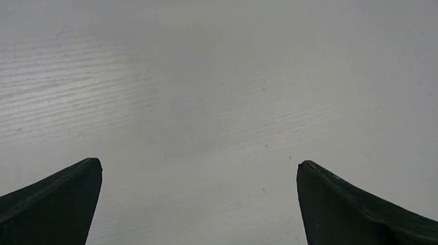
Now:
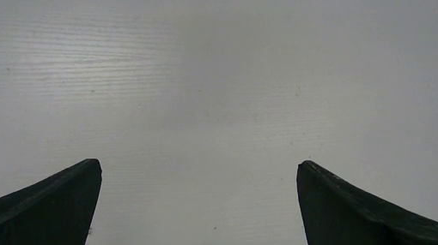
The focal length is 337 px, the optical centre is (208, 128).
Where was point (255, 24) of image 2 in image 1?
[201, 17]
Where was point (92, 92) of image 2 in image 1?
[19, 130]
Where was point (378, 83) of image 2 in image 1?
[350, 60]
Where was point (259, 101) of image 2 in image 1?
[222, 104]
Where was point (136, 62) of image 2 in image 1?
[68, 85]
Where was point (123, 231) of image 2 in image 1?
out of view
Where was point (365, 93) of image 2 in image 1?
[338, 74]
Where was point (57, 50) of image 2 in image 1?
out of view
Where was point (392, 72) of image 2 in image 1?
[364, 45]
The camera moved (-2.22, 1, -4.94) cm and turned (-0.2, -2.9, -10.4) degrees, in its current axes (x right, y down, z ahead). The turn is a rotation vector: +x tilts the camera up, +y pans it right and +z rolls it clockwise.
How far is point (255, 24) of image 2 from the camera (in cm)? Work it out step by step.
Match in image 1: (201, 17)
Lens distortion: small
Without the rotation = (201, 17) rotated by (0.2, 2.9, 10.4) degrees = (238, 18)
Parallax in x = 238 - 255 = -17 px
Pixels from centre = 238 - 208 = 30 px
Depth = (focal length · move right - pixels from centre · move ahead) / parallax = (337 · (-2.22) - 30 · (-4.94)) / (-17) = (-748.14 - (-148.2)) / (-17) = -599.94 / (-17) = 35.3 cm
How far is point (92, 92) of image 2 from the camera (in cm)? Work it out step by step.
Match in image 1: (19, 130)
Lens distortion: small
Without the rotation = (19, 130) rotated by (0.2, 2.9, 10.4) degrees = (43, 97)
Parallax in x = 43 - 92 = -49 px
Pixels from centre = 43 - 208 = -165 px
Depth = (focal length · move right - pixels from centre · move ahead) / parallax = (337 · (-2.22) - (-165) · (-4.94)) / (-49) = (-748.14 - 815.1) / (-49) = -1563.24 / (-49) = 31.9 cm
